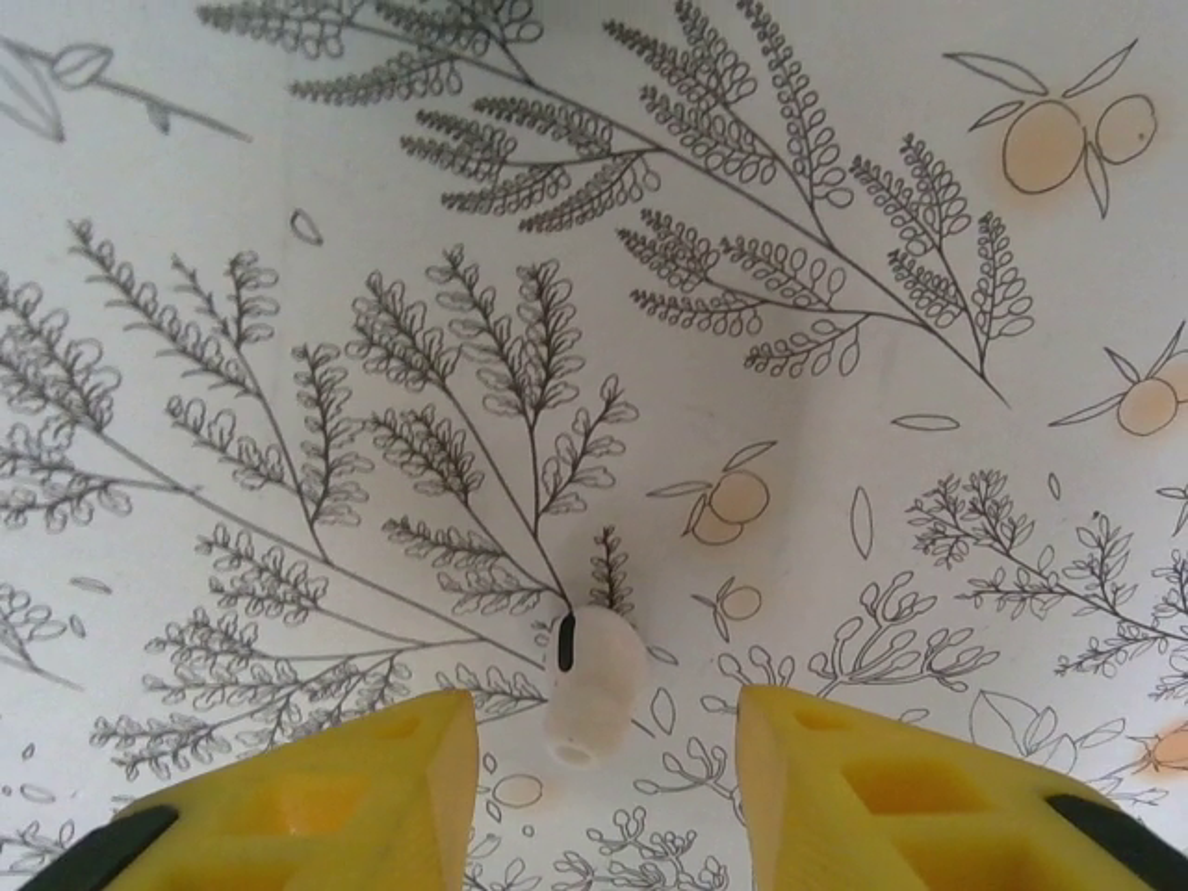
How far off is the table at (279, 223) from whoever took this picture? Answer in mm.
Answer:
83 millimeters.
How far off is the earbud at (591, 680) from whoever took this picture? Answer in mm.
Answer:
112 millimeters.
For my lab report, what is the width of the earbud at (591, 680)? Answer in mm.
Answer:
Roughly 15 millimeters.
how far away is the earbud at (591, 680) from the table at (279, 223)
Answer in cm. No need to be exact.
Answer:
It's about 8 centimeters.
